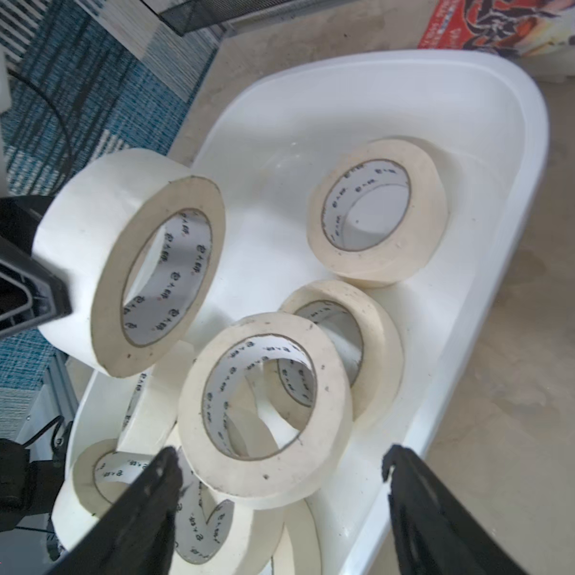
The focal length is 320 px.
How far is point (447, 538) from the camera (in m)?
0.064
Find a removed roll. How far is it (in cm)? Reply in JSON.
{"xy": [266, 482], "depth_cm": 18.3}
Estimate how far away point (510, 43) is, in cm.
25.9
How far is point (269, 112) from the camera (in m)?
0.372
